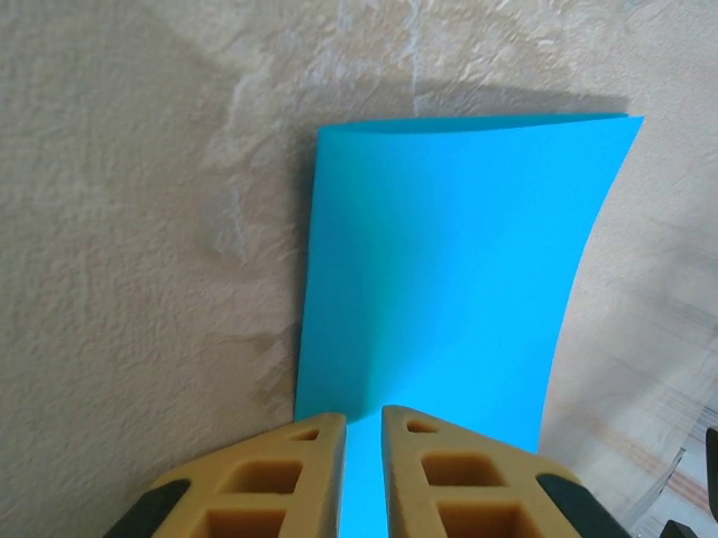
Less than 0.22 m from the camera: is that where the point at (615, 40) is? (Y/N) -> Y
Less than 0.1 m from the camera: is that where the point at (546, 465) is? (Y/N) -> Y
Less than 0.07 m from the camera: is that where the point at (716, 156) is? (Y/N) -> N
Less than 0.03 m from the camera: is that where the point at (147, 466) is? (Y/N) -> N
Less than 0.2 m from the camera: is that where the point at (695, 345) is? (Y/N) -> N
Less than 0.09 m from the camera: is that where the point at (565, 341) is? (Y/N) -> N
